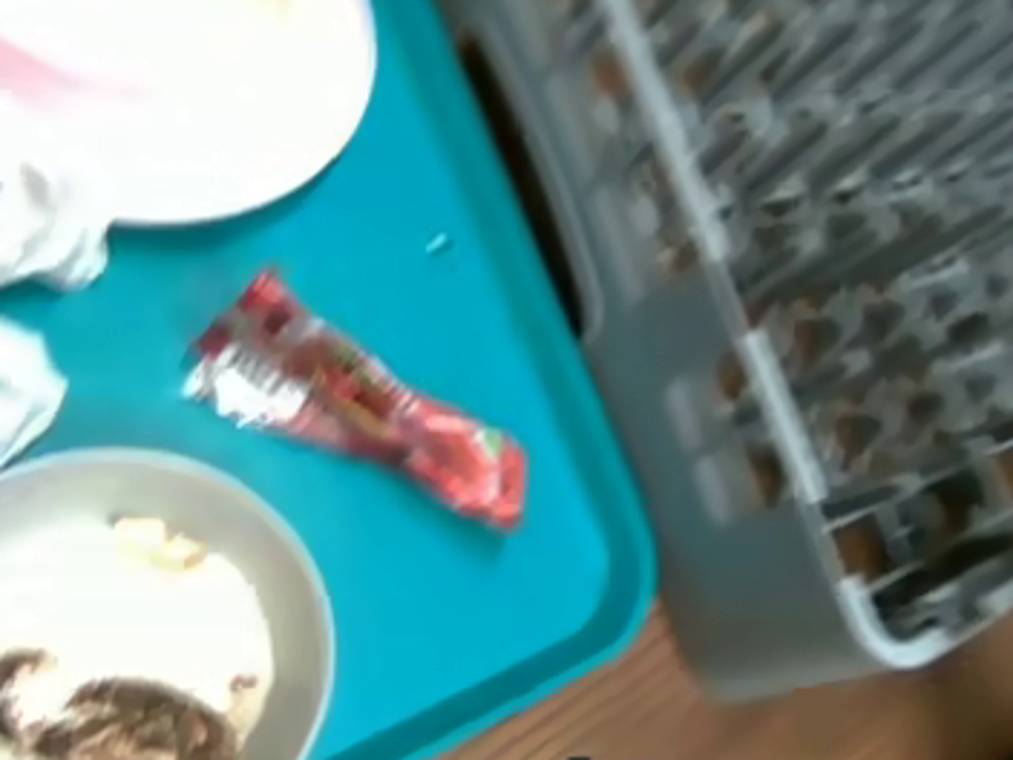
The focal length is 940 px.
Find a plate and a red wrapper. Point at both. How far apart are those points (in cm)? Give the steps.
Plate: pixel (185, 156), depth ≈ 33.6 cm
Red wrapper: pixel (286, 378), depth ≈ 33.8 cm
Offset across the image ≈ 8.8 cm
Depth offset = 33.8 − 33.6 = 0.2 cm
Straight-line distance = √(offset across the image² + depth offset²) = √(8.8² + 0.2²) = 8.8 cm
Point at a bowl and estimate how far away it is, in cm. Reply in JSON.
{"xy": [107, 482], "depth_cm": 28.6}
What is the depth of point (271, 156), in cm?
35.1
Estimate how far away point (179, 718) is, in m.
0.277
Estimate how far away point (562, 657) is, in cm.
37.2
